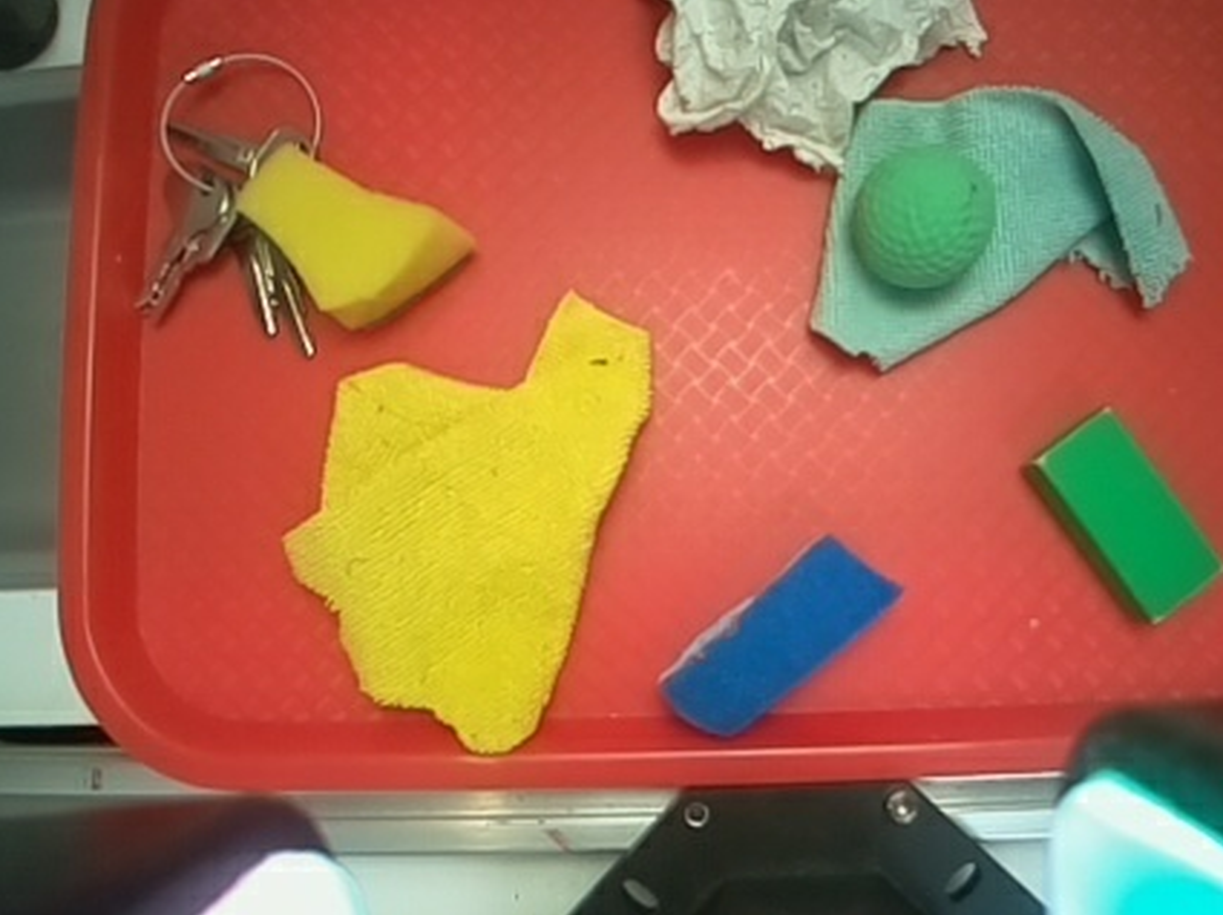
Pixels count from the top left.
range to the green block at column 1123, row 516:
28.1 centimeters
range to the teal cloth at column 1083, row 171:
28.5 centimeters
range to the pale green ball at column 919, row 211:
25.9 centimeters
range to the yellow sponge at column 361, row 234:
27.2 centimeters
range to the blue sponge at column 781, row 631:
27.9 centimeters
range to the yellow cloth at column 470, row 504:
28.4 centimeters
